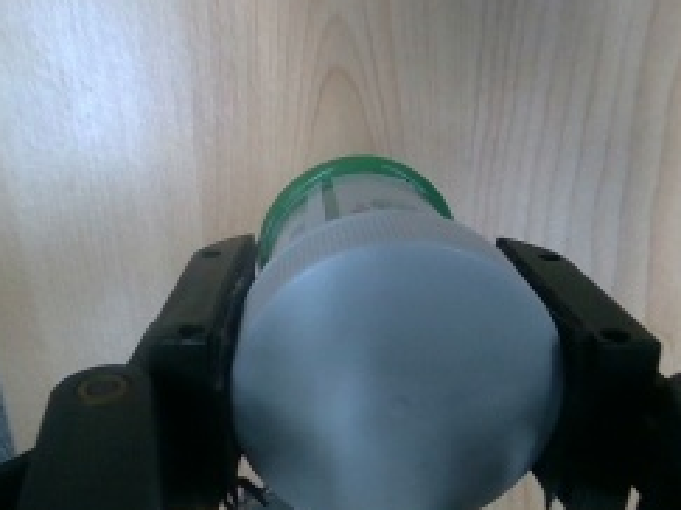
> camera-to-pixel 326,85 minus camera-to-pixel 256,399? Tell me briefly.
In this image, pixel 326,85 is behind pixel 256,399 by roughly 117 mm.
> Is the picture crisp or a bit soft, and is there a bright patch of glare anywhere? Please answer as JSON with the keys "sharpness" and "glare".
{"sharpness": "a bit soft", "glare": "yes, a bright patch at the upper left"}
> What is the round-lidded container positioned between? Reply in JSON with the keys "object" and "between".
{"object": "round-lidded container", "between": "two black gripper fingers"}
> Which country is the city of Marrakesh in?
Marrakesh is in Morocco.
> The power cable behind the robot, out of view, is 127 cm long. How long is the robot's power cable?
The power cable is 127 cm long.
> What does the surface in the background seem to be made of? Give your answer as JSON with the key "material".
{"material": "wood or wood-effect laminate"}
